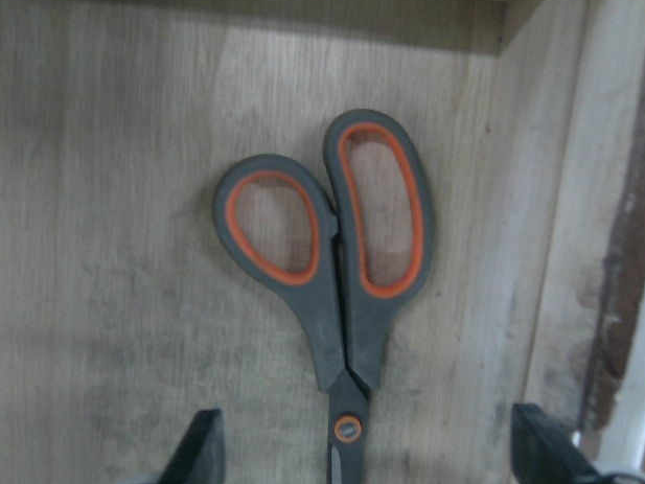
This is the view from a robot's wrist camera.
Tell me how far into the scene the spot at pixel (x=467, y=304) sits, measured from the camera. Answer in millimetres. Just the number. 189
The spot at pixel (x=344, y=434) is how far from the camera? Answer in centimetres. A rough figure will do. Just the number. 19
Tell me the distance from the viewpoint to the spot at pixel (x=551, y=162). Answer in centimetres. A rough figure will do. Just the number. 15
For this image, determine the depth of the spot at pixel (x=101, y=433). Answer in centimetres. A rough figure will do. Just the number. 19
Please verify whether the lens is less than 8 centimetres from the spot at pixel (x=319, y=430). nope
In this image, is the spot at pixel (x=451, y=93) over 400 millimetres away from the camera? nope
